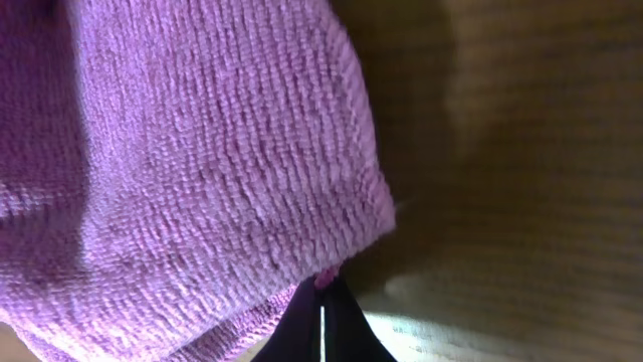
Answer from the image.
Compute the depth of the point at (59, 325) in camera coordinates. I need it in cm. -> 7.6 centimetres
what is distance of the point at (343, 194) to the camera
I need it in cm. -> 7.0 centimetres
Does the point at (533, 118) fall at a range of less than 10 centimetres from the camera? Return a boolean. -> true
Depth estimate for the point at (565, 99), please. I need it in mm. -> 62 millimetres
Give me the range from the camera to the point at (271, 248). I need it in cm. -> 7.0 centimetres
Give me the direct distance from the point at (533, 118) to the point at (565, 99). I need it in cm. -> 0.6 centimetres
